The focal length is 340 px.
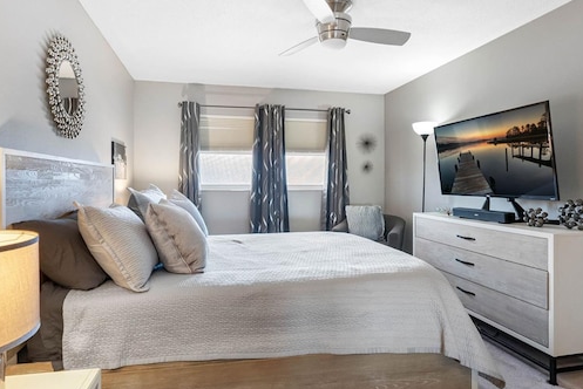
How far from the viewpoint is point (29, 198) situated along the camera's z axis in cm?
157

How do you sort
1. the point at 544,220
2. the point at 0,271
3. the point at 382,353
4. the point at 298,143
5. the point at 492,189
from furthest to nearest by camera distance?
the point at 298,143, the point at 492,189, the point at 544,220, the point at 382,353, the point at 0,271

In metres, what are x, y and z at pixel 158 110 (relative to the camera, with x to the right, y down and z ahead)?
(-1.72, -1.08, 4.30)

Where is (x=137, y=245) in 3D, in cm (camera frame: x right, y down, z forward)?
(-74, 24, 159)

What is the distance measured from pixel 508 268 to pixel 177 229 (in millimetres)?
2246

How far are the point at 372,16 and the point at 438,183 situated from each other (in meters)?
2.06

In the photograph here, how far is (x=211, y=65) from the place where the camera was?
3.68m

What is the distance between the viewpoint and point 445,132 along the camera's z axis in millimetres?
3332

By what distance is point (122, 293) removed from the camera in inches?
58.6

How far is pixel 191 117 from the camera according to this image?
428 centimetres

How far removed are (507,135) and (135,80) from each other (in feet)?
13.4

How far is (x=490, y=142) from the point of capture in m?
2.85

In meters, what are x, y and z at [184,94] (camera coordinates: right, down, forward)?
(-1.40, -1.31, 4.37)

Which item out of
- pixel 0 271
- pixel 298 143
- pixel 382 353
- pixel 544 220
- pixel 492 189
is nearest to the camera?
pixel 0 271

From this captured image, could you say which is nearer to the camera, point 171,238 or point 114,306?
point 114,306

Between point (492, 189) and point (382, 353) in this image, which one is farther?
point (492, 189)

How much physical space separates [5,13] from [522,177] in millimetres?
3322

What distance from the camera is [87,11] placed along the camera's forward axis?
8.13 ft

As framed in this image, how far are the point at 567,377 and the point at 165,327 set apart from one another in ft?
8.22

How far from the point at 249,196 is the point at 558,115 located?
330 cm

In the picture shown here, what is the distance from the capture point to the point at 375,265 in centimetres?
194

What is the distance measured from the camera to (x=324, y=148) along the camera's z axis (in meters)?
4.81

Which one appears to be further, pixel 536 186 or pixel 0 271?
pixel 536 186
